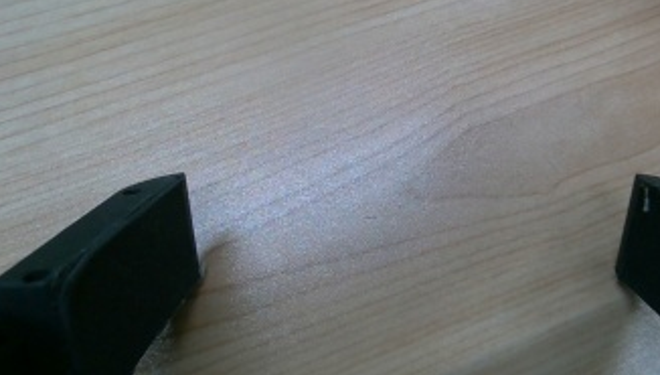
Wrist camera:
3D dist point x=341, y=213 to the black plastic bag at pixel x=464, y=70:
not in the image
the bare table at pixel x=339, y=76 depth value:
12.1 centimetres
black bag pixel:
black bag not found
